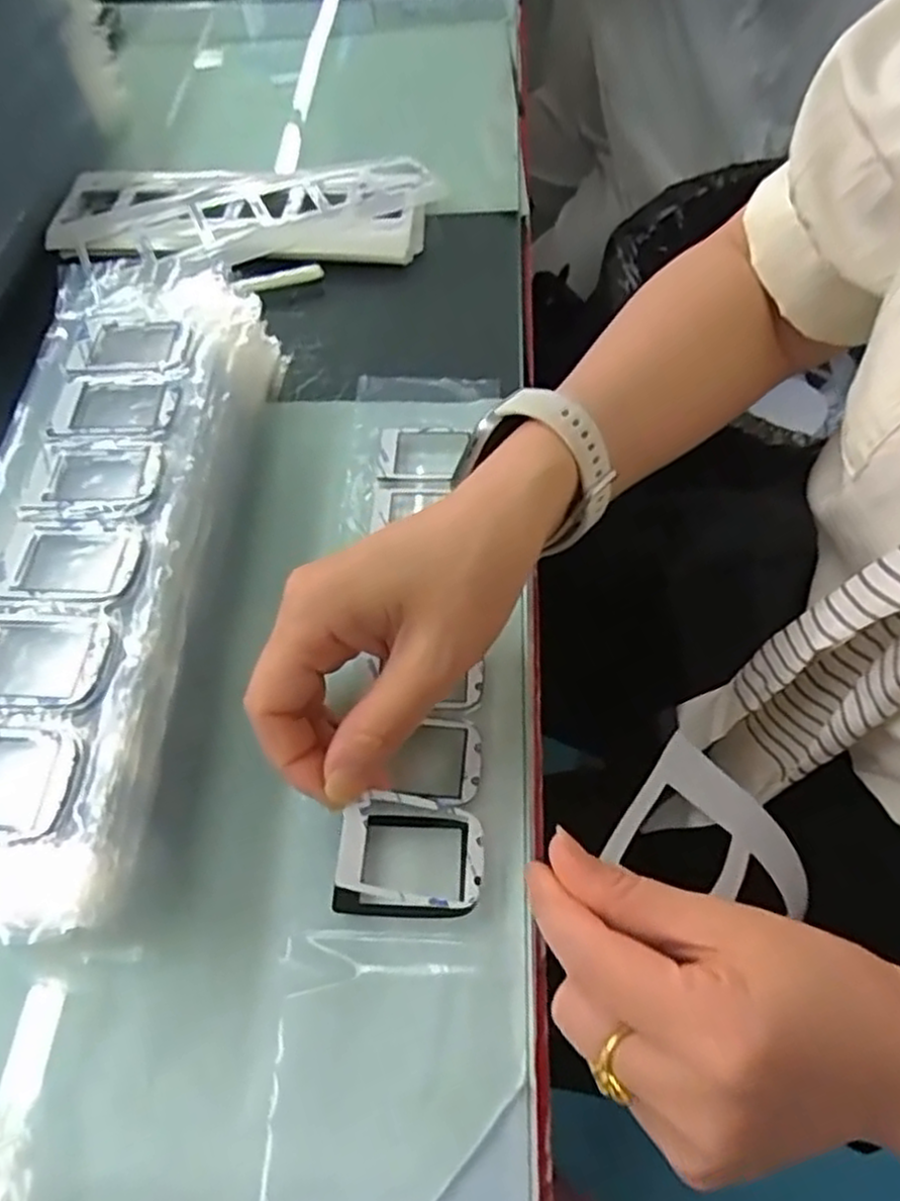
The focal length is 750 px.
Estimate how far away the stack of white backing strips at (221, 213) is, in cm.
48.7
